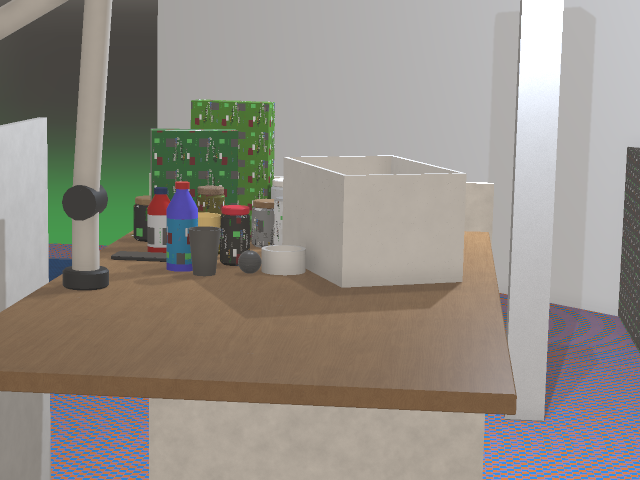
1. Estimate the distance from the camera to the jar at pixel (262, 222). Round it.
Depth: 3.1 metres.
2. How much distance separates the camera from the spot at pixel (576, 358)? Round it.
It's 5.2 metres away.
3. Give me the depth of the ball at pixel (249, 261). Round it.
It's 2.7 metres away.
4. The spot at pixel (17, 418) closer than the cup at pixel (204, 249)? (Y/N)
N
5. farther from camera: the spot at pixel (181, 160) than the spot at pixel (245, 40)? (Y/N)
N
